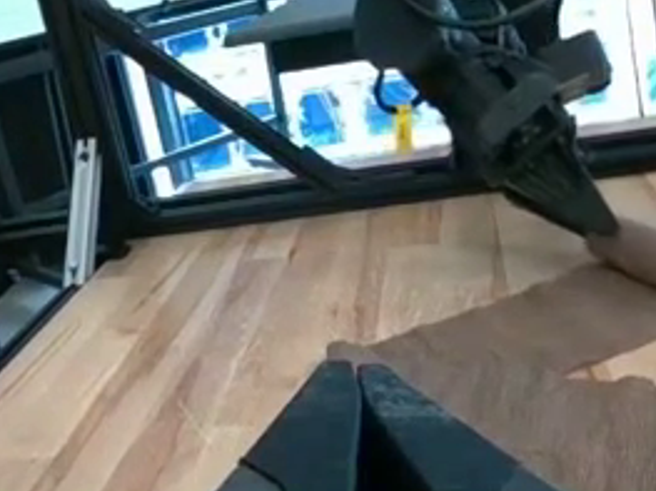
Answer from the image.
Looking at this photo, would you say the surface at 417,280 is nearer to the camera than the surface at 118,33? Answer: yes
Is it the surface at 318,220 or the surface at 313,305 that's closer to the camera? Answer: the surface at 313,305
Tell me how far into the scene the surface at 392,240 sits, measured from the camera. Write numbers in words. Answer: sixty-seven centimetres
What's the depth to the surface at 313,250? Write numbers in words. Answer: sixty-eight centimetres
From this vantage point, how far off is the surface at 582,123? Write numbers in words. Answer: eighty-five centimetres
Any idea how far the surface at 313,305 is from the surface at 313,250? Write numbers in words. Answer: eleven centimetres
